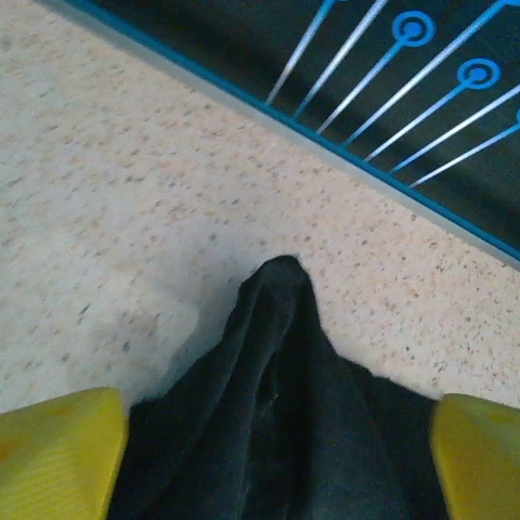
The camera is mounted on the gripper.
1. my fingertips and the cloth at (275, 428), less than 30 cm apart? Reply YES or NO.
YES
